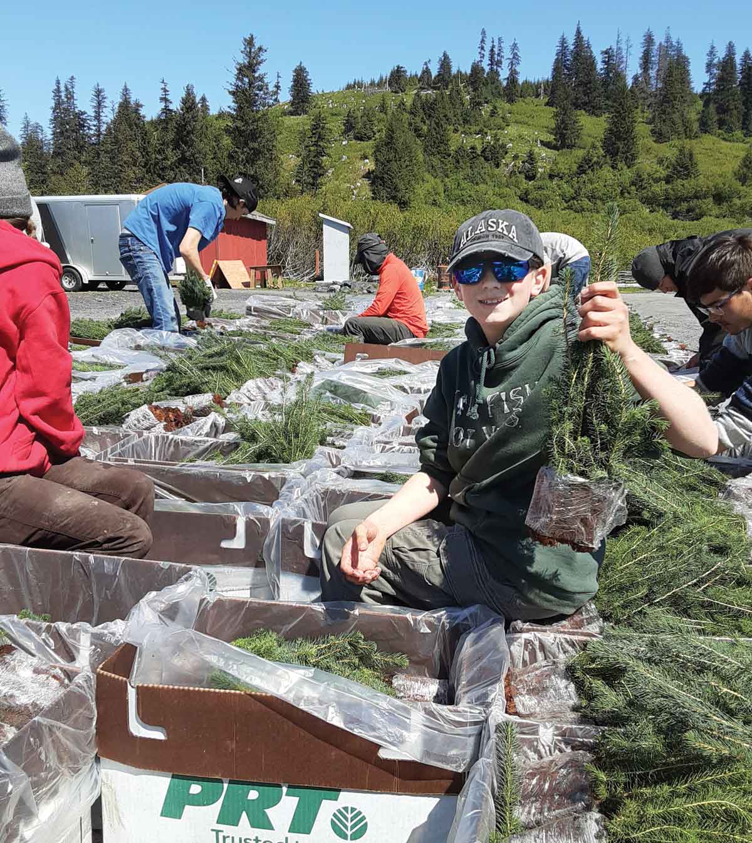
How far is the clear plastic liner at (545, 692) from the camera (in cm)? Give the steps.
Edges: (505, 695), (577, 695)
Actual size ≈ 18.1 cm
Size in pixels = 577 - 505 = 72 px
Focal length ≈ 670 px
Distance = focal length × actual size / size in pixels = 670 × 18.1 / 72 = 168.4 cm
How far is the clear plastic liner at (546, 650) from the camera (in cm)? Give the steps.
Edges: (507, 644), (598, 637)
Actual size ≈ 24.2 cm
Size in pixels = √((598 - 507)² + (644 - 637)²) = 91 px
Distance = focal length × actual size / size in pixels = 670 × 24.2 / 91 = 178.2 cm
